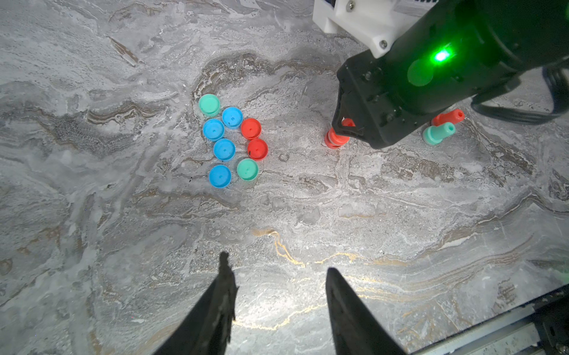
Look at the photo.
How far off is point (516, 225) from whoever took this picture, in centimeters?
about 29.6 cm
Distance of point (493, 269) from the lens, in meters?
about 0.276 m
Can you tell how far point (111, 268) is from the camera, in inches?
about 8.1 in
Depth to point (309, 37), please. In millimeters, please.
about 309 mm
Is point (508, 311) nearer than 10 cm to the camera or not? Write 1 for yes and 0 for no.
0
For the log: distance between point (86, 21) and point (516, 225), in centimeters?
about 65.8 cm
